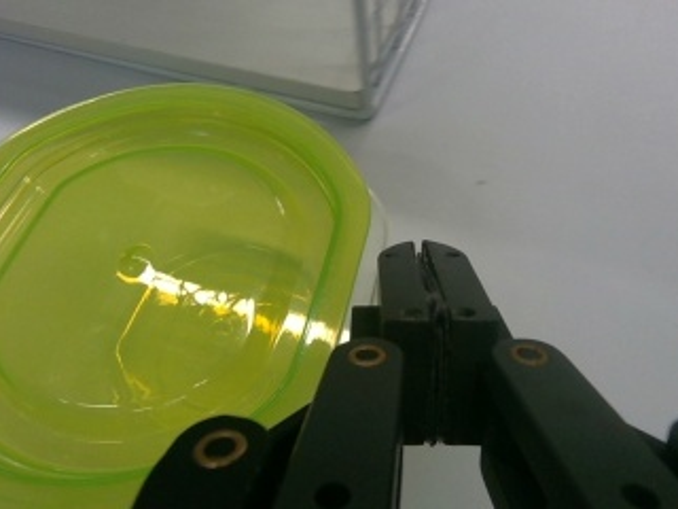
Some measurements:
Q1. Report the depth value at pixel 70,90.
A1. I'd estimate 23.0cm.

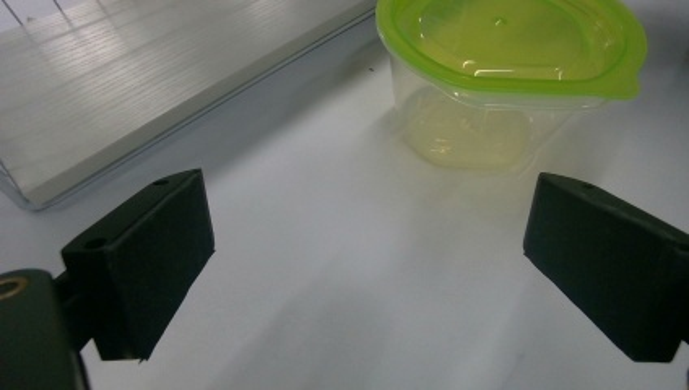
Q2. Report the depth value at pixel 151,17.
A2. I'd estimate 24.0cm.

